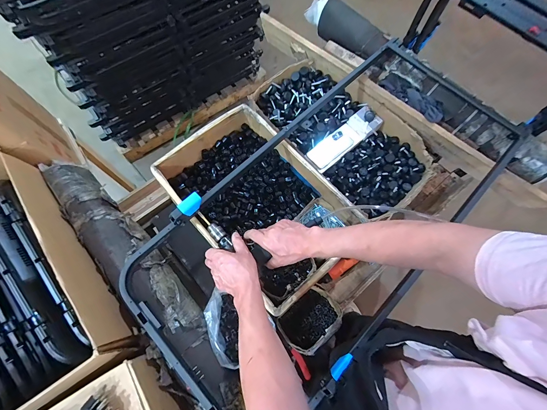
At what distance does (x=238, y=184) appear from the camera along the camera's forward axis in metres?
0.838

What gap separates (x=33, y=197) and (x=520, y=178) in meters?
1.256

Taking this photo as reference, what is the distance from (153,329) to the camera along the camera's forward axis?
545 mm

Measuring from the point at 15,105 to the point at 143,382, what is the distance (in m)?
0.797

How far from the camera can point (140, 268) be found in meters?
0.618

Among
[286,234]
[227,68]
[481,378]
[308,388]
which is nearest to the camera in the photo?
[481,378]

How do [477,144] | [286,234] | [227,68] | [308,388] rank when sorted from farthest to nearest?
[227,68], [477,144], [308,388], [286,234]

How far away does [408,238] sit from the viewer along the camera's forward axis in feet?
1.401

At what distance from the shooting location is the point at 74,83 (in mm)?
1121

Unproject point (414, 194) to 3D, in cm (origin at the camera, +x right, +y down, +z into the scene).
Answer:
(40.9, -2.9, 75.5)

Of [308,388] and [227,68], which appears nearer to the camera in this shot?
[308,388]

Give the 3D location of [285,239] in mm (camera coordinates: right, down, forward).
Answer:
(26, 75, 556)

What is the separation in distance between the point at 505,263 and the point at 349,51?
3.109 feet

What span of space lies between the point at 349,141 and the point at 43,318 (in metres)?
0.935

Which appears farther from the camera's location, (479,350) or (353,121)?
(353,121)

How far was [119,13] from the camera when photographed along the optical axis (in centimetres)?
102.8

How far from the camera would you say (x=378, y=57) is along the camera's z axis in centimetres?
88.5

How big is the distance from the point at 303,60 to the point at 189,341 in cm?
92.6

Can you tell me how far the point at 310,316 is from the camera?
76.0 centimetres

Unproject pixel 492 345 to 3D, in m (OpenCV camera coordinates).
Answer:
(0.216, 0.139, 0.258)

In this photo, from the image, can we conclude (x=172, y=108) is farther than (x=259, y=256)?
Yes

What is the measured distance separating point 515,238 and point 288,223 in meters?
0.374

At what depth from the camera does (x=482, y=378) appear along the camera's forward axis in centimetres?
24.9
